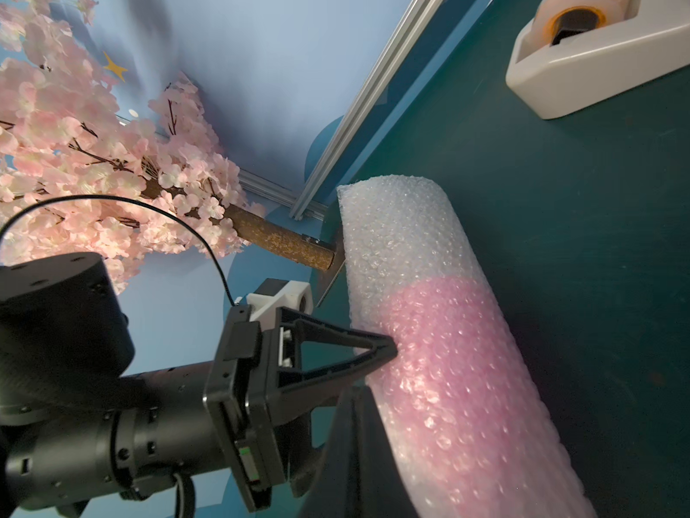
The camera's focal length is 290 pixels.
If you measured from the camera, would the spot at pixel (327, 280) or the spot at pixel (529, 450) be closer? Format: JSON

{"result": "spot at pixel (529, 450)"}

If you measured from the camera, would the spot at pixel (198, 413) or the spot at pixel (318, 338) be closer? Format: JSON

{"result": "spot at pixel (198, 413)"}

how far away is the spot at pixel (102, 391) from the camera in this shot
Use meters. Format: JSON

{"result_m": 0.159}

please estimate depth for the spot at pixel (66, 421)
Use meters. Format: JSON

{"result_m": 0.161}

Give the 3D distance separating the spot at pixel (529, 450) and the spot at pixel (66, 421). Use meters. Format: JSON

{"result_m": 0.236}

